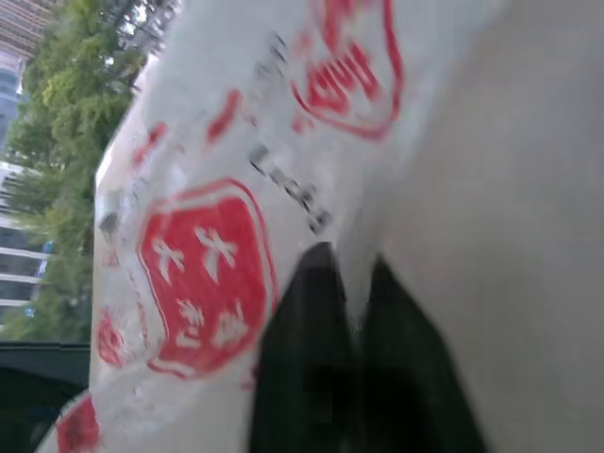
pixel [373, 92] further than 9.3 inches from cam No.
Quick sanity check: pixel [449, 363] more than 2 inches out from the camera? Yes.
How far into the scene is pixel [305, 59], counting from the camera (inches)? Roughly 5.4 inches.
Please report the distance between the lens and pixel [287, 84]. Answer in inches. 5.7 inches or so.
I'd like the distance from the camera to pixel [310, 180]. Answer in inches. It's about 5.1 inches away.
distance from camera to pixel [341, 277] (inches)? Estimated at 3.0 inches.
